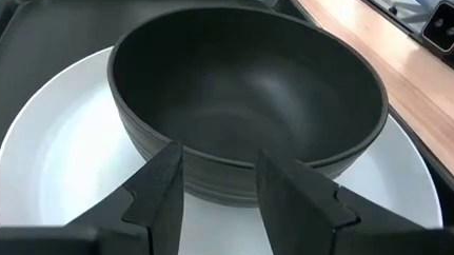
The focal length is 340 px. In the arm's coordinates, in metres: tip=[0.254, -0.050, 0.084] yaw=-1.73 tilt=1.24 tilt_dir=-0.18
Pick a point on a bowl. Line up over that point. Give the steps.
Bowl: pixel (244, 94)
Spot straight below the gripper: below the picture
Error right in the picture ≈ 0.036 m
Error up in the picture ≈ 0.123 m
Picture right, in the arm's axes = (cos(yaw), sin(yaw)) = (cos(-1.73), sin(-1.73)) = (-0.159, -0.987)
Picture up, in the arm's axes = (-sin(yaw), cos(yaw)) = (0.987, -0.159)
Move = error right · picture right + error up · picture up = 0.036 · (-0.159, -0.987) + 0.123 · (0.987, -0.159) = (0.116, -0.055) m
Goal = tip + move = (0.254, -0.050) + (0.116, -0.055) = (0.370, -0.105) m
Length of the move = √(0.116² + (-0.055)²) = 0.128 m
Lined up before the move (within 0.02 m)? 0.128 ≥ 0.02, so no
